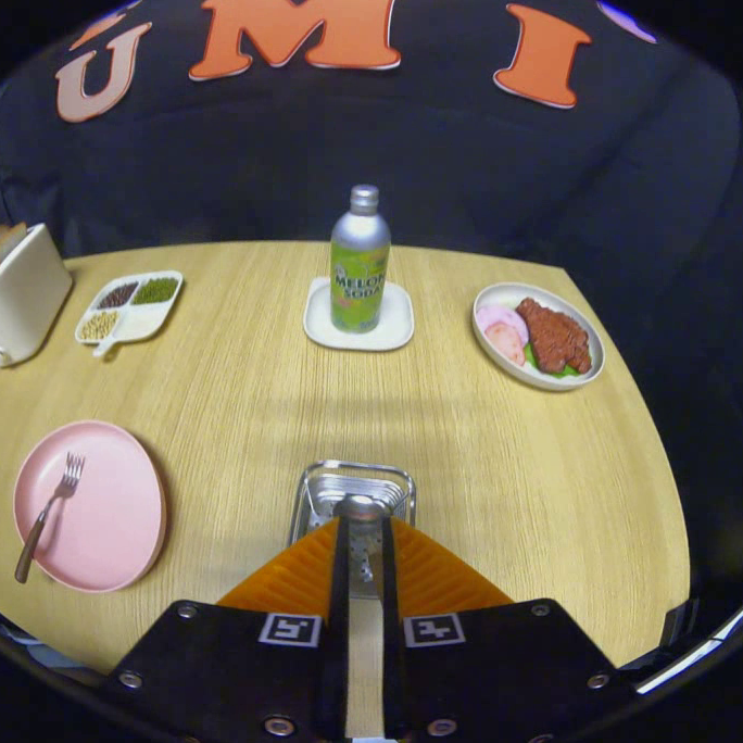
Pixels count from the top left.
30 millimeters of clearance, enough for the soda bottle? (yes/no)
No.
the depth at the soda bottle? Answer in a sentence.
From the viewpoint of this photo, the soda bottle is 334 millimeters away.
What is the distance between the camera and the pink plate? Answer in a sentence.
The camera is separated from the pink plate by 248 millimeters.
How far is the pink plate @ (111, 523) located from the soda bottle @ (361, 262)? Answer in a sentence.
Going straight from the pink plate to the soda bottle covers 386 millimeters.
